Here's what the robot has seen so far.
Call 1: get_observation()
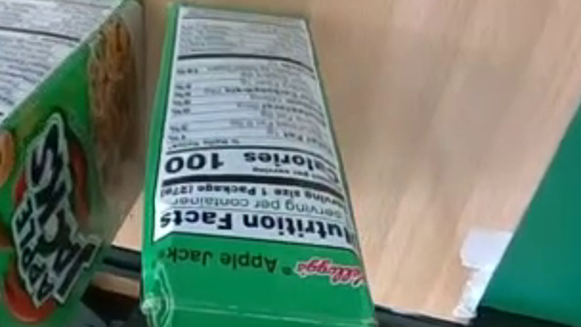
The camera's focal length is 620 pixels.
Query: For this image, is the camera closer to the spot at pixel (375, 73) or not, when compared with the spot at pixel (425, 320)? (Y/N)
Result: Y
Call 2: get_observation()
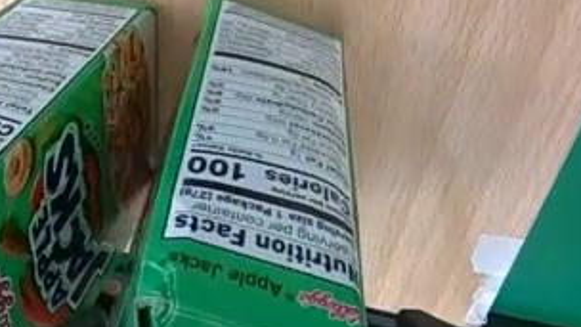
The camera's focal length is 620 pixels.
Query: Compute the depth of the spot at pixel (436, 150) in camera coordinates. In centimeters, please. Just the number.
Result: 20.4
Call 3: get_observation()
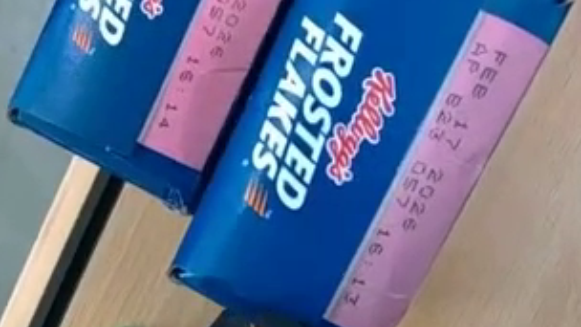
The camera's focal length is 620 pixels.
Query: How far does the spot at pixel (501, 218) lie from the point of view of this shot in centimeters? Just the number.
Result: 21.8
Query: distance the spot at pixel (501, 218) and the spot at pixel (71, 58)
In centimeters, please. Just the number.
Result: 15.9
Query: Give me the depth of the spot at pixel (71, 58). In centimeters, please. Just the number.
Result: 10.9
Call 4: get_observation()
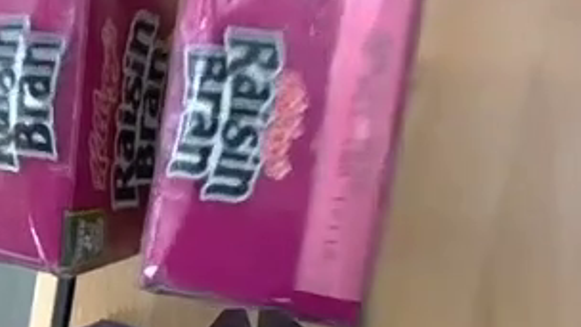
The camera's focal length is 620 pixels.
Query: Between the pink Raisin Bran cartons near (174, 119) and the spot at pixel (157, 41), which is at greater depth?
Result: spot at pixel (157, 41)
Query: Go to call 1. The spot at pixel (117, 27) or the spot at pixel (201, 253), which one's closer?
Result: spot at pixel (201, 253)
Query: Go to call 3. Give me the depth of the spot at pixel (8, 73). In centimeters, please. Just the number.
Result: 116.6
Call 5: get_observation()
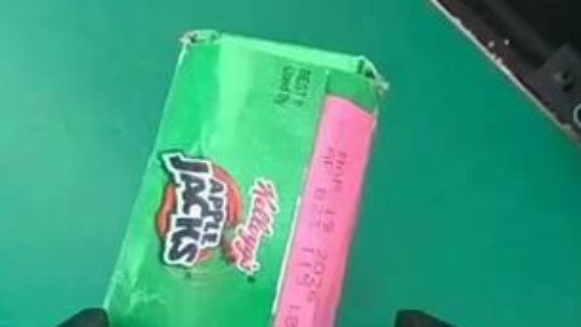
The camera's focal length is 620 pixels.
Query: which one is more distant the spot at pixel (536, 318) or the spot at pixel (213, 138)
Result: spot at pixel (536, 318)
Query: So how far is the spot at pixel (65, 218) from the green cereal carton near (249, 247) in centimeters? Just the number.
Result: 13.7
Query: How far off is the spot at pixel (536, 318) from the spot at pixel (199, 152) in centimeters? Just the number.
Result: 17.3
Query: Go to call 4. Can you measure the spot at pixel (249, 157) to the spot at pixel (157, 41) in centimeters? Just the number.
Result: 5.7
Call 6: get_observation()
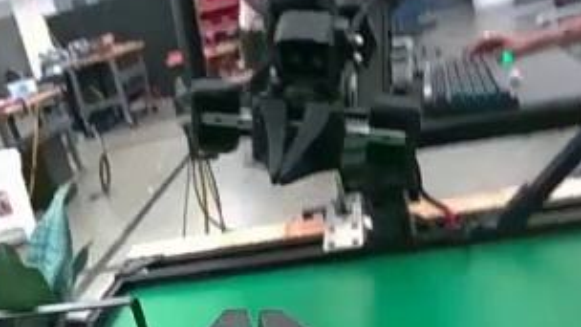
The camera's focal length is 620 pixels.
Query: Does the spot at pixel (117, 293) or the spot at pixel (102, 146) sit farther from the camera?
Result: spot at pixel (102, 146)
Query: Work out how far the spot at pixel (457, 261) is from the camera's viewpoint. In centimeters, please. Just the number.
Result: 74.9
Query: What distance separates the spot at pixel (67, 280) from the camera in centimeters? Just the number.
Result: 50.4
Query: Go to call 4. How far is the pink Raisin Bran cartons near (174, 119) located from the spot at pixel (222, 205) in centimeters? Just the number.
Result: 1.9
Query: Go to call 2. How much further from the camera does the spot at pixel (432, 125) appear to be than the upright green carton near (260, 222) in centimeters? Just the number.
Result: 9.4
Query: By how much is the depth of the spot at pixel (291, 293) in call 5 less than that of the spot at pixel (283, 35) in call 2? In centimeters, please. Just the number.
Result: 6.0
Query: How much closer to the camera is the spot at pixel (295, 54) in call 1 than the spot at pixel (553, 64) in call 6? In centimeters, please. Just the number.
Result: 126.4
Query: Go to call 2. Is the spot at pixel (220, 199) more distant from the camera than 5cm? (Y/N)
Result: Y
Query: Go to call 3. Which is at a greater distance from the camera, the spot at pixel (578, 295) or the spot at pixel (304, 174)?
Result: spot at pixel (578, 295)
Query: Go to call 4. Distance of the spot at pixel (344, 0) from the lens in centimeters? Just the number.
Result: 11.4
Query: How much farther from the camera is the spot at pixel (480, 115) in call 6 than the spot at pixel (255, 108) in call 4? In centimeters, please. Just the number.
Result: 104.5
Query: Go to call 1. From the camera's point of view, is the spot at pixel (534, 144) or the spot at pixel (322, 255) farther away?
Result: spot at pixel (534, 144)
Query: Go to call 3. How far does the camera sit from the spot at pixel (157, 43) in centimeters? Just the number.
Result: 10.7
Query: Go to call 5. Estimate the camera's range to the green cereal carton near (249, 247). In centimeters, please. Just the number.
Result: 10.9
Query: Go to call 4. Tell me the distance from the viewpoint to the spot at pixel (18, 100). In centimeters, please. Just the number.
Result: 11.9
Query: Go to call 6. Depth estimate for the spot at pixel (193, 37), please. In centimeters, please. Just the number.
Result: 121.5
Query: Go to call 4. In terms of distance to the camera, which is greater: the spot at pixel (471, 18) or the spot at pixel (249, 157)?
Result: spot at pixel (471, 18)
